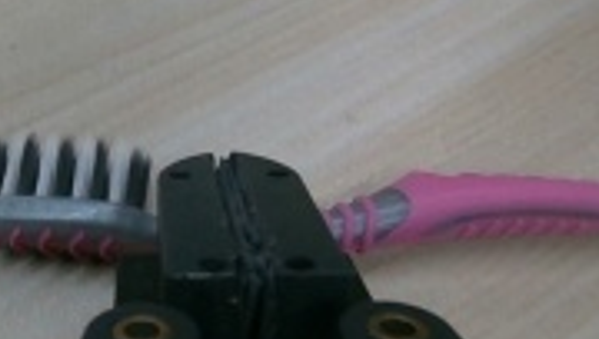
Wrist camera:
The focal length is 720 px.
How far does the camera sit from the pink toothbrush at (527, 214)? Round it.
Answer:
Depth: 0.13 metres.
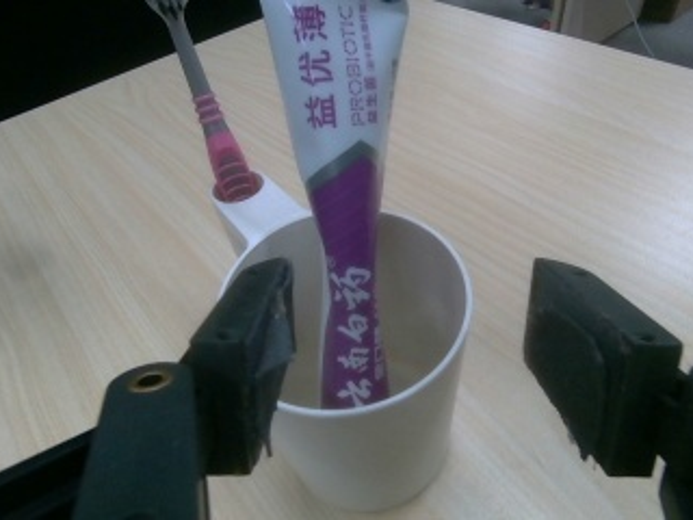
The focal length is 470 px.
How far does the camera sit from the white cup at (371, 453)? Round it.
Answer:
Depth: 0.14 metres.
